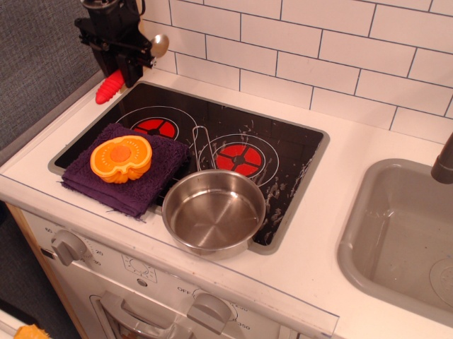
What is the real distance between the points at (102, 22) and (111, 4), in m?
0.03
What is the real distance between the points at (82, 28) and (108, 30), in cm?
4.8
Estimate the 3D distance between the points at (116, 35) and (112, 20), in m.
0.02
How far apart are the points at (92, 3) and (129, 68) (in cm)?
7.9
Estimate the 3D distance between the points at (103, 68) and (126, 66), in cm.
4.5
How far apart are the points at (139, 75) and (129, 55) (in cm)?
4.8
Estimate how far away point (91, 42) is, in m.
0.48
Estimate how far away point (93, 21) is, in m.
0.45
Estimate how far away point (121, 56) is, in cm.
46.8
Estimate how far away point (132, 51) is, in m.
0.47
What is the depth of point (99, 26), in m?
0.45
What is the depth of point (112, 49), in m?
0.48
